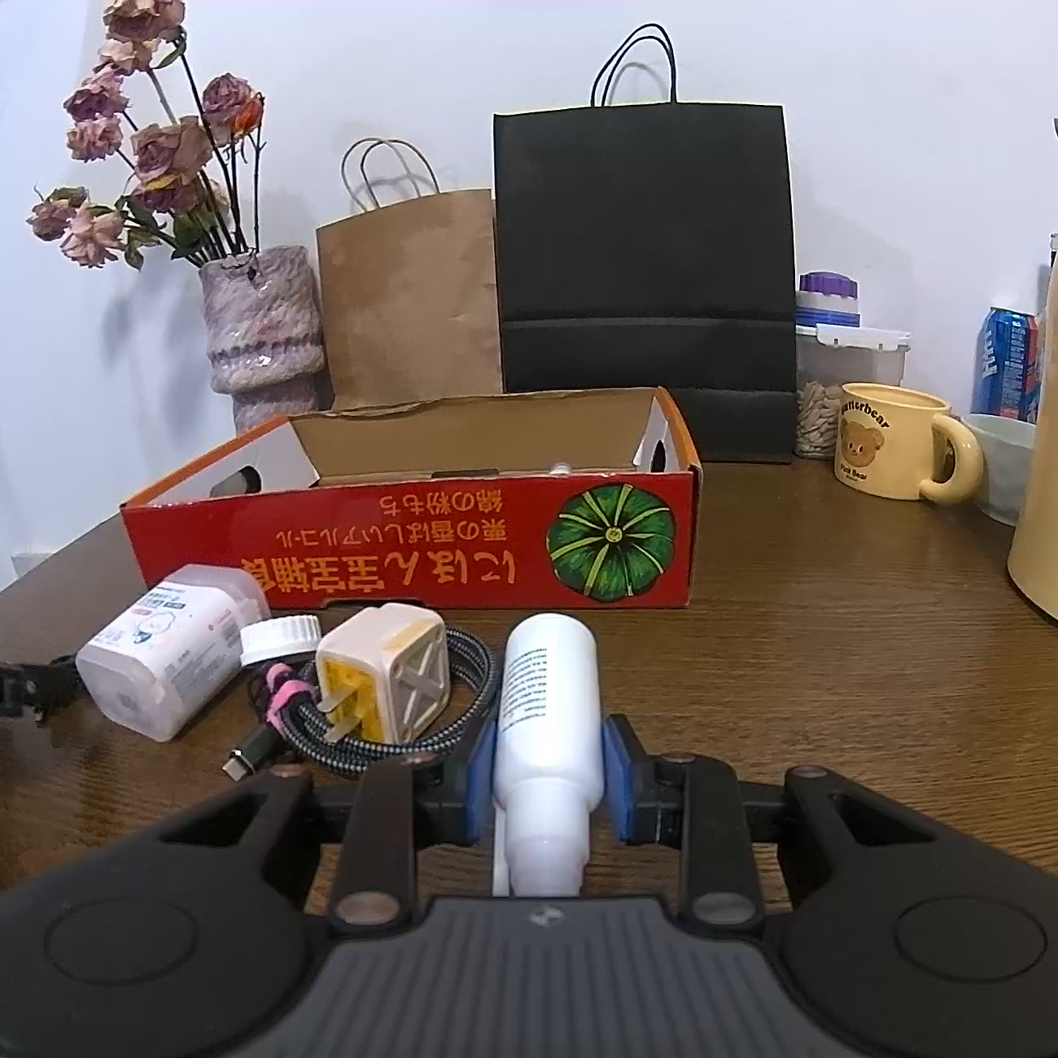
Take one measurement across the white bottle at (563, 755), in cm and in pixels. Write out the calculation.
Actual size ≈ 2.2 cm
Edge pixels: (496, 755), (601, 755)
Apparent size = 601 - 496 = 105 px
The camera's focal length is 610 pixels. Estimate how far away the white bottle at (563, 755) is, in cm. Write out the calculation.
Distance = focal length * actual size / apparent size = 610 * 2.2 / 105 = 12.8 cm
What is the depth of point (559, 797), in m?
0.11
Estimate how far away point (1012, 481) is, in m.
0.35
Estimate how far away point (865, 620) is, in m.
0.28
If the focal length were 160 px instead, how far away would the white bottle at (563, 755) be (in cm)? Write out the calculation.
Distance = focal length * actual size / apparent size = 160 * 2.2 / 105 = 3.4 cm
